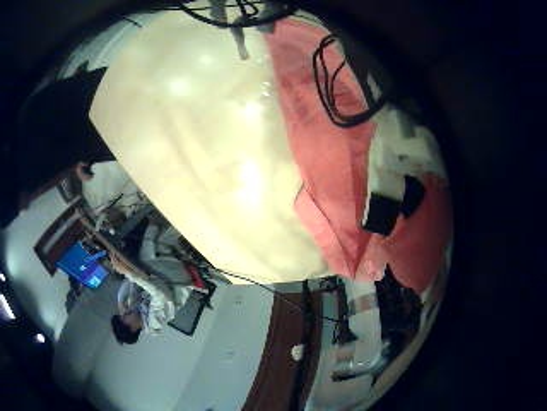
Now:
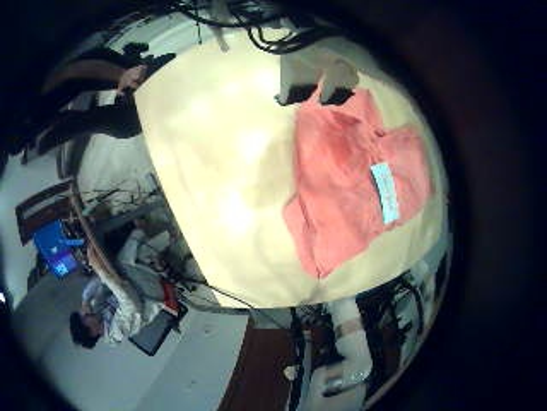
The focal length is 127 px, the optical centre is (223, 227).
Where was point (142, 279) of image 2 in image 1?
[167, 269]
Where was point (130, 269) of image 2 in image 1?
[154, 263]
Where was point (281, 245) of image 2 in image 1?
[269, 224]
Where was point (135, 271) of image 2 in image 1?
[159, 263]
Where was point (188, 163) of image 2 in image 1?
[153, 164]
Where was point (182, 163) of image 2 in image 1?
[148, 165]
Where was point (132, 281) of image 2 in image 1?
[158, 273]
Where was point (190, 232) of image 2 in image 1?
[181, 225]
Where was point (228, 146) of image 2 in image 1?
[179, 134]
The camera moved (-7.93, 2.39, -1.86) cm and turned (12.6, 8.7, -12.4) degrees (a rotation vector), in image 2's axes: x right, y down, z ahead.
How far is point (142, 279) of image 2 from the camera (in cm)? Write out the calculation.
In image 1: (167, 269)
Lens distortion: too large to triangulate
Depth ≈ 82.2 cm
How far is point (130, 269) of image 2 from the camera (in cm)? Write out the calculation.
In image 1: (154, 263)
Lens distortion: too large to triangulate
Depth ≈ 75.7 cm
